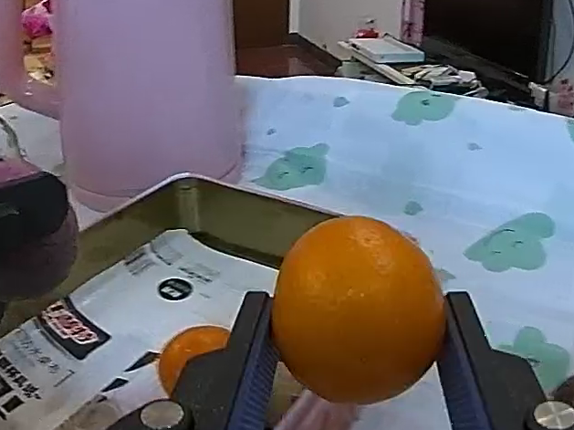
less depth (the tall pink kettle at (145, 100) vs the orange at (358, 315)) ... The orange
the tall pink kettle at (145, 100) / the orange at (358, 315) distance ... 29.5 cm
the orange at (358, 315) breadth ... 3.4 cm
